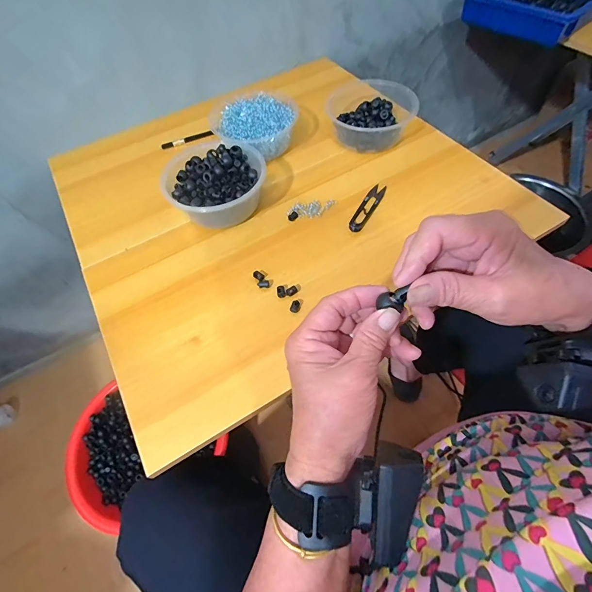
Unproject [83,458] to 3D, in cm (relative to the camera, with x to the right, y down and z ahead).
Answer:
(-44.3, 33.9, 71.1)

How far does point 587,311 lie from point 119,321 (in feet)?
1.43

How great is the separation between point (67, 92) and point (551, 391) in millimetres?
730

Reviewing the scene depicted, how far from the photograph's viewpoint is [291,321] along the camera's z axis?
0.40 meters

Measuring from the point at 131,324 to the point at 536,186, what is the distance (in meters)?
1.09

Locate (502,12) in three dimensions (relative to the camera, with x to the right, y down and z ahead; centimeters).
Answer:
(38.2, -52.5, 63.2)

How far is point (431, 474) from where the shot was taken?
0.27 metres

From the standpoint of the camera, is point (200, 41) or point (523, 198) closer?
point (523, 198)

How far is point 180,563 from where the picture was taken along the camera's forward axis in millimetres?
317

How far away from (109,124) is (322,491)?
678mm

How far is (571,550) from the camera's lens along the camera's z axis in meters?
0.15

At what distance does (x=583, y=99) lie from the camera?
0.80 m

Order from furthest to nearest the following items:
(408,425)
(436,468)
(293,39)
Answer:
(408,425) > (293,39) > (436,468)

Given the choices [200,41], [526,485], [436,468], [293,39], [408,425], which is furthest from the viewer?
[408,425]

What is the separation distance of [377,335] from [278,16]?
65.5 centimetres

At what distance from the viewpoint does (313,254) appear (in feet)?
1.46

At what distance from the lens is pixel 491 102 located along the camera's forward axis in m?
1.05

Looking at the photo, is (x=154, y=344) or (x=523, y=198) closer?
(x=154, y=344)

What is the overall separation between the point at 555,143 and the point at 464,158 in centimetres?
88.8

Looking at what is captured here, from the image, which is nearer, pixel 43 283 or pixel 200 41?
pixel 200 41

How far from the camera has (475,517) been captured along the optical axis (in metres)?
0.21

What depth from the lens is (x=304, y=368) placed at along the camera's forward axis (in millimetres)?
214

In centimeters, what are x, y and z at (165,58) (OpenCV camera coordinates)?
(-22.1, -40.3, 57.9)
